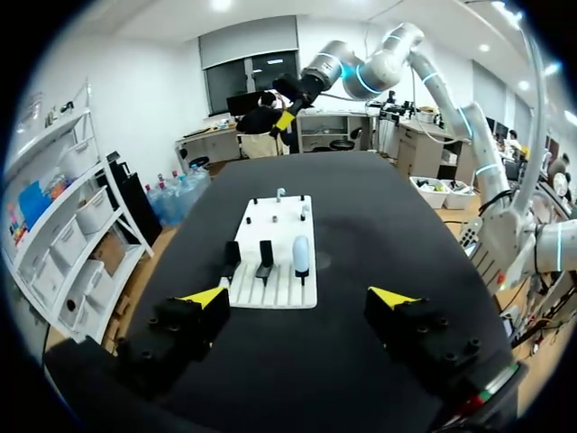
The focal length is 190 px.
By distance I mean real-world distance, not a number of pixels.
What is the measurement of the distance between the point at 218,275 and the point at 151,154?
2.34m

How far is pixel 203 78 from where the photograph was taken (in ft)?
7.30

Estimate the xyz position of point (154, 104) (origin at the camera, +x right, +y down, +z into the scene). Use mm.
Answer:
(-1839, -1499, 1575)

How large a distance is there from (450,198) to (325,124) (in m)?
1.95

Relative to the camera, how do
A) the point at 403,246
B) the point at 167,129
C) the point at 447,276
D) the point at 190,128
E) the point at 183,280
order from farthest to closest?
the point at 190,128 > the point at 167,129 > the point at 403,246 > the point at 183,280 > the point at 447,276

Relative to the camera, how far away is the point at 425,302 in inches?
2.88

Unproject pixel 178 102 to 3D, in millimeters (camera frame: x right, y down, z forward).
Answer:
(-1809, -1792, 2045)

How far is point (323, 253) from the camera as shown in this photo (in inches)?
13.17

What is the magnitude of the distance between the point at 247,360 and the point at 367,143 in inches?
115.67

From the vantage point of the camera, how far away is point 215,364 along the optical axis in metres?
0.18

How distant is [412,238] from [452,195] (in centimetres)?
164.4

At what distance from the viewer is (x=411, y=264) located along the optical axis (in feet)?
0.95

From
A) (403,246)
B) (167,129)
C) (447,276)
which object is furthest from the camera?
(167,129)

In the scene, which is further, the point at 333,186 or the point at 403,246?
the point at 333,186

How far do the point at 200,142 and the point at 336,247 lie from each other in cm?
319.1

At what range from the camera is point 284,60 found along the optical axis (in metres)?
2.19

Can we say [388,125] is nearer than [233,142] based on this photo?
Yes

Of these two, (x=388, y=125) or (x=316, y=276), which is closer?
(x=316, y=276)

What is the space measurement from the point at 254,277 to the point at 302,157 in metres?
0.58

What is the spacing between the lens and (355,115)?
212.5cm

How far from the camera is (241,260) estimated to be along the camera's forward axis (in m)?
0.31

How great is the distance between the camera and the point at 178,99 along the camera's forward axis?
202.1 centimetres

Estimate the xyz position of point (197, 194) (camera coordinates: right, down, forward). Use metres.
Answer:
(-0.950, -0.248, 1.633)
